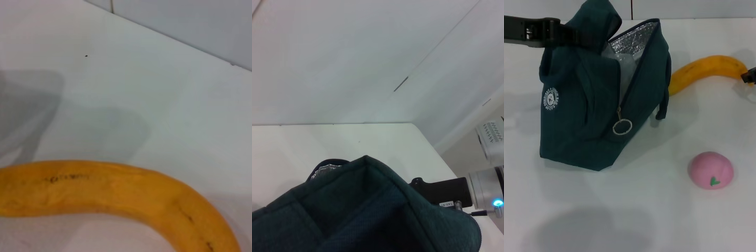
In this image, the depth of the banana at (104,191) is roughly 209 mm.
In this image, the depth of the spot at pixel (55,220) is roughly 222 mm.
In this image, the depth of the spot at pixel (106,39) is roughly 332 mm.
In this image, the depth of the spot at pixel (100,33) is roughly 338 mm.
In this image, the depth of the spot at pixel (44,95) is roughly 291 mm.
In this image, the depth of the spot at pixel (182,118) is roughly 270 mm.
Relative to the camera, the spot at pixel (73,139) sits at a depth of 261 mm.
The straight-line distance between the banana at (104,191) and the spot at pixel (100,33) is 190 mm.
